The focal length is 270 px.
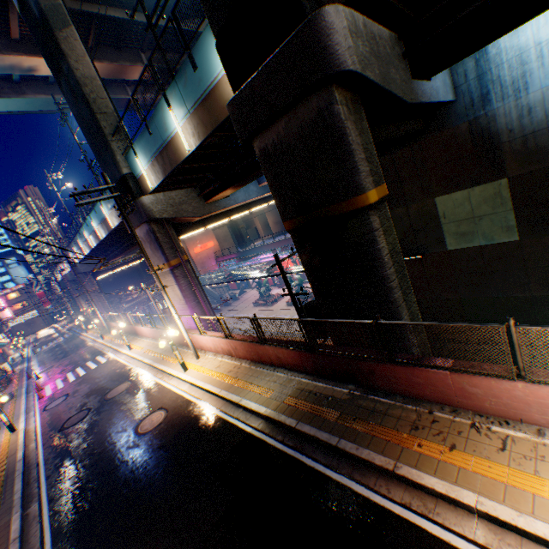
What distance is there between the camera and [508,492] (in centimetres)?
449

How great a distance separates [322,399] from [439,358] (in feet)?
11.9

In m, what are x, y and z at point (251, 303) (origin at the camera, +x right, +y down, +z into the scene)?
(-3.48, 4.40, 42.03)

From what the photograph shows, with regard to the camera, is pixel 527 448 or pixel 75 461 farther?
pixel 75 461

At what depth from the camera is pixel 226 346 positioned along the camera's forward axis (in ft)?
42.6

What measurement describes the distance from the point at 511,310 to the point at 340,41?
1555 centimetres

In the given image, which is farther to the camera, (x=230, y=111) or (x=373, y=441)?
(x=230, y=111)

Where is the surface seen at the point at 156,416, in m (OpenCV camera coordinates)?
(-4.81, 5.79, 11.20)

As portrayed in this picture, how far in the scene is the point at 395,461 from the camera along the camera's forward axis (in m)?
5.66

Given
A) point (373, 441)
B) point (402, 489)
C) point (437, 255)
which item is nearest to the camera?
point (402, 489)

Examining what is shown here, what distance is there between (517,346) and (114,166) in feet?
65.5

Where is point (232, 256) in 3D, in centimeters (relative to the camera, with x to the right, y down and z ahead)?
(-768, -325, 5069)

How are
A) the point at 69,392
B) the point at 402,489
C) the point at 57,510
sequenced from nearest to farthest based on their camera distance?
the point at 402,489 → the point at 57,510 → the point at 69,392

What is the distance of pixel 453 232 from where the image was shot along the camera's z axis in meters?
14.7

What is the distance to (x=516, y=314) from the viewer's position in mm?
14406

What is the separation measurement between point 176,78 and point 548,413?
48.8ft

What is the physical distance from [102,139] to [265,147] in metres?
13.1

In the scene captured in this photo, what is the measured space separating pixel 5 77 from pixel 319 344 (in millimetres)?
34647

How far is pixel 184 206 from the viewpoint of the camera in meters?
18.1

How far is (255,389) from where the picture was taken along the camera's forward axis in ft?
32.5

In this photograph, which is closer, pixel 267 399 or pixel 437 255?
pixel 267 399

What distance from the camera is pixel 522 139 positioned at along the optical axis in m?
11.6

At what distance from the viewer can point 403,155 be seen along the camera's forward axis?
1475 cm
